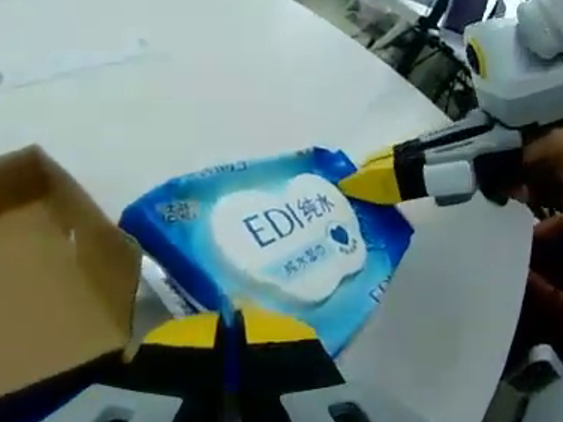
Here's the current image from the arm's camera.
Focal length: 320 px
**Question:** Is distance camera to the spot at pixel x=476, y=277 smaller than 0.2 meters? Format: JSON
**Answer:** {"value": false}

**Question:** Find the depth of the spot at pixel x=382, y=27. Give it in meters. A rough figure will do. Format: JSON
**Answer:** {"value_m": 2.00}

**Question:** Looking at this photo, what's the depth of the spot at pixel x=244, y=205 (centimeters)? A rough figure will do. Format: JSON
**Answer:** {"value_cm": 15}

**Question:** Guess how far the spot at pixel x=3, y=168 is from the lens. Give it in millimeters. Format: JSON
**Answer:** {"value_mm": 149}

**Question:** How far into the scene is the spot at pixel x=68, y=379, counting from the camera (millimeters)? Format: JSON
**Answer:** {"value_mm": 86}

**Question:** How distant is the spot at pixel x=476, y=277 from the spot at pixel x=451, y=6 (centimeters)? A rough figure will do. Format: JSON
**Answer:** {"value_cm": 58}

